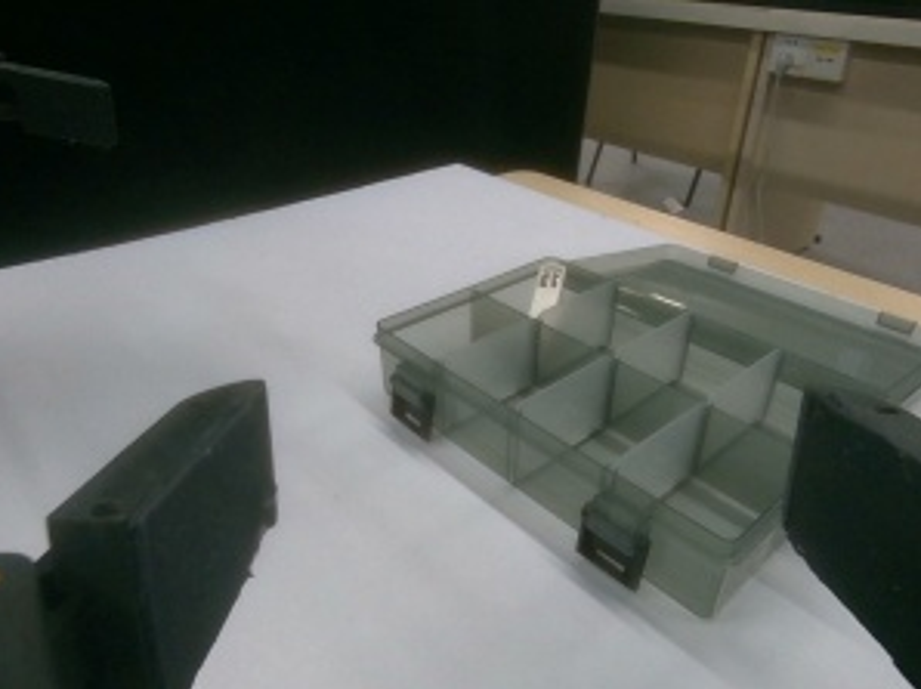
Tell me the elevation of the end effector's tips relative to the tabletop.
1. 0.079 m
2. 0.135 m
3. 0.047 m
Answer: 2. 0.135 m
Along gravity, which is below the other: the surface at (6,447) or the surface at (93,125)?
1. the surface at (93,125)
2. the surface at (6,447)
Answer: 2. the surface at (6,447)
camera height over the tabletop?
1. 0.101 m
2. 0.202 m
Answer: 2. 0.202 m
